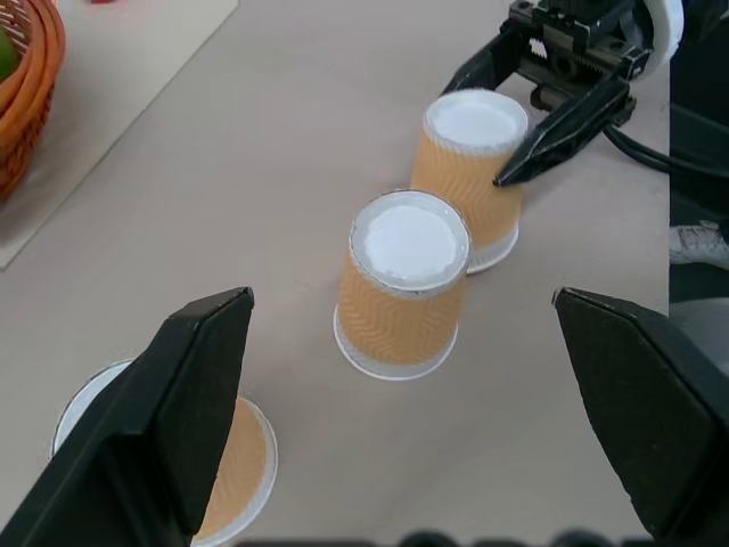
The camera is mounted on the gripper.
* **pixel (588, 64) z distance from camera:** 23.2 cm.
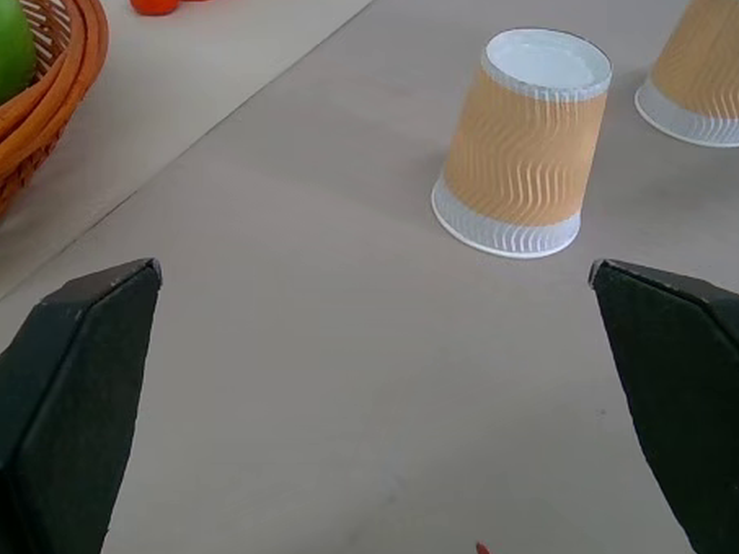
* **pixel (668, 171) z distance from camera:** 35.4 cm.
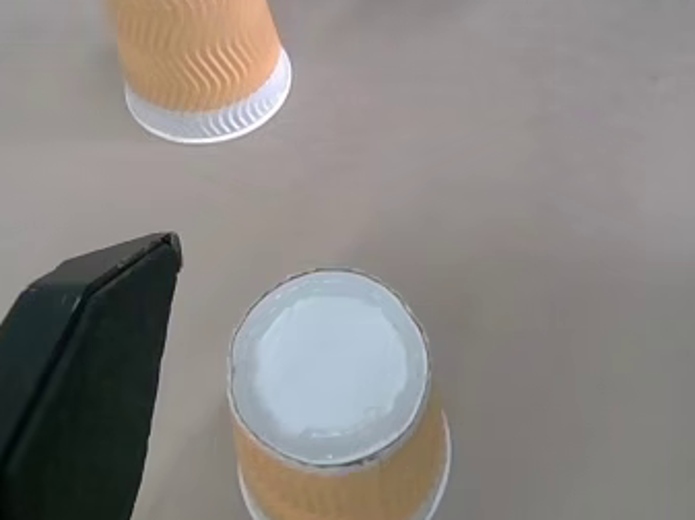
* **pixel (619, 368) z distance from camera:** 28.1 cm.
